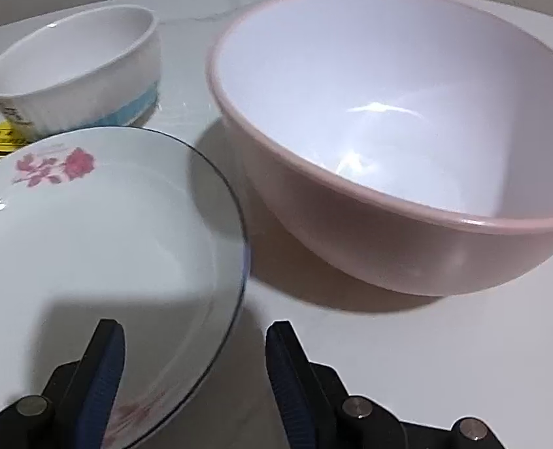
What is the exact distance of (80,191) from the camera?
0.620ft

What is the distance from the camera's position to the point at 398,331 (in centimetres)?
14.8

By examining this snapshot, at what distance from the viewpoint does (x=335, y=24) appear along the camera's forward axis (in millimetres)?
168

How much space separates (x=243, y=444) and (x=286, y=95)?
0.137m

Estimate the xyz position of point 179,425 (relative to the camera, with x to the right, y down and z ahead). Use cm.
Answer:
(-3.1, 7.1, 12.5)

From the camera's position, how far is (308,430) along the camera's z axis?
0.255 feet

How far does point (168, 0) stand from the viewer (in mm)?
404

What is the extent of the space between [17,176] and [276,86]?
144 millimetres

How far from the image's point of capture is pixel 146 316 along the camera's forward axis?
153mm

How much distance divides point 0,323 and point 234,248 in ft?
0.378

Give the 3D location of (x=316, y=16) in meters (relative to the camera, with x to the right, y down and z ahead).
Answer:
(0.022, -0.093, 0.164)

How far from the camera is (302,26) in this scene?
0.162m

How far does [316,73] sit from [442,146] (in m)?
0.077

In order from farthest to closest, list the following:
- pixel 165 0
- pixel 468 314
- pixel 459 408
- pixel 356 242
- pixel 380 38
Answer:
pixel 165 0 > pixel 380 38 > pixel 468 314 > pixel 459 408 > pixel 356 242

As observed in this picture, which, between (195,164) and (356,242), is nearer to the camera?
(356,242)

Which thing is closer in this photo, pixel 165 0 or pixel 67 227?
pixel 67 227

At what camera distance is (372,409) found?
78 millimetres
